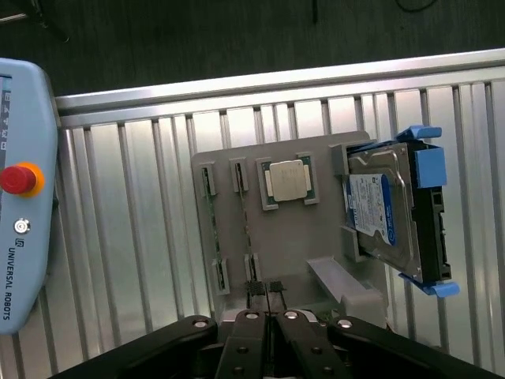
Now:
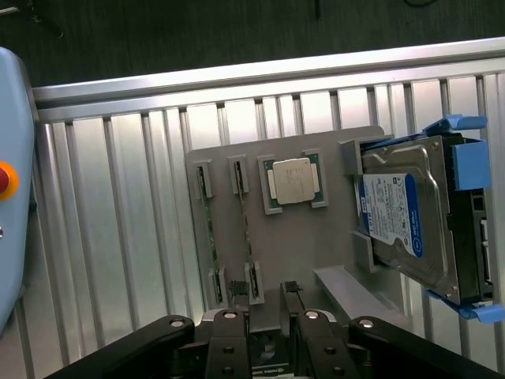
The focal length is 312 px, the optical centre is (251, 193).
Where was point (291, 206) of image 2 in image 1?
[286, 203]
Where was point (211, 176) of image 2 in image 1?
[215, 176]
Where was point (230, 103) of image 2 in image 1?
[231, 110]
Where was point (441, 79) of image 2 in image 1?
[421, 89]
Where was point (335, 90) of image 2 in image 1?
[326, 99]
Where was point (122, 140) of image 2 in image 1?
[135, 144]
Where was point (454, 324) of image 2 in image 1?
[433, 310]
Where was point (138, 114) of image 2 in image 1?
[149, 121]
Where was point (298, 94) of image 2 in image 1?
[292, 102]
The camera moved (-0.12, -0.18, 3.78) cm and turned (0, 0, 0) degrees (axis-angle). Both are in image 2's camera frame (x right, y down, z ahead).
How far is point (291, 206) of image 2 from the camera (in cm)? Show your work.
Same point in image 1: (286, 203)
Lens distortion: small
Without the rotation = (286, 203) rotated by (0, 0, 0) degrees = (286, 203)
Parallax in x = 286 - 291 = -5 px, too small to triangulate
Depth by eye ~ 32.2 cm
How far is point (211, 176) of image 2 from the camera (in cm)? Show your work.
Same point in image 1: (215, 176)
Lens distortion: small
Without the rotation = (215, 176) rotated by (0, 0, 0) degrees = (215, 176)
Parallax in x = 215 - 211 = 4 px, too small to triangulate
Depth by eye ~ 32.0 cm
